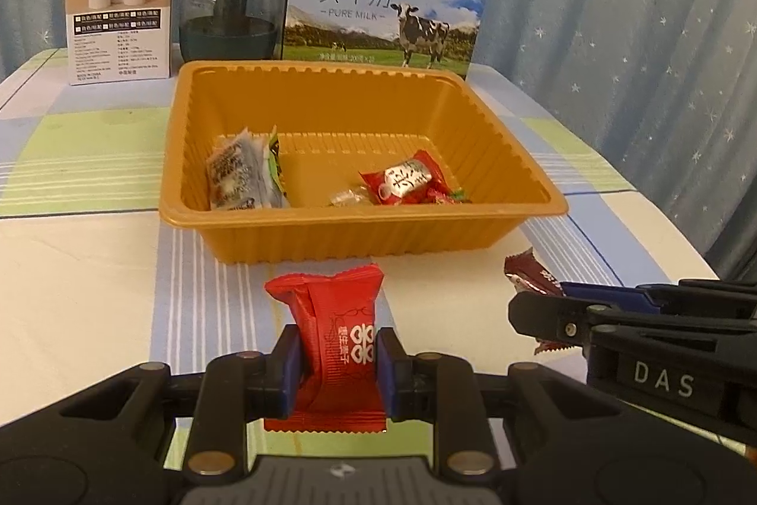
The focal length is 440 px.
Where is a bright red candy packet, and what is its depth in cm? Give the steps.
Pixel: (339, 328)
Endpoints: (325, 275), (325, 432)
Size in the image = 432 - 275 = 157 px
Actual size ~ 5.7 cm
Distance = focal length * actual size / size in the image = 440 * 5.7 / 157 = 16.0 cm
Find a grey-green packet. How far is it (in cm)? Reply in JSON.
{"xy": [244, 174], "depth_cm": 29.3}
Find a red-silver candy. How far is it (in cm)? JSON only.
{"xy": [403, 180], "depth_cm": 34.7}
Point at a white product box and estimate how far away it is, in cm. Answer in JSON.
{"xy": [120, 8], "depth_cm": 43.2}
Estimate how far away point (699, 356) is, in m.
0.082
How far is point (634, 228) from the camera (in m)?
0.407
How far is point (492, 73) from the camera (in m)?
0.717
